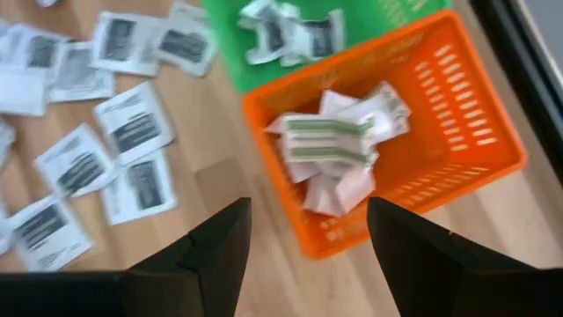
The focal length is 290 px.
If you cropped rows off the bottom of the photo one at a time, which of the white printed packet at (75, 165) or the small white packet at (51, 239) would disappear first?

the small white packet

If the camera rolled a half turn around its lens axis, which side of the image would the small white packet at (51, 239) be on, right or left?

right

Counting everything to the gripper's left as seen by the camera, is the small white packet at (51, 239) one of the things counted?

yes

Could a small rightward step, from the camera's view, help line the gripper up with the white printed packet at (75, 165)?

no

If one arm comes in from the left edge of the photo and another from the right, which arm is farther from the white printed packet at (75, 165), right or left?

right

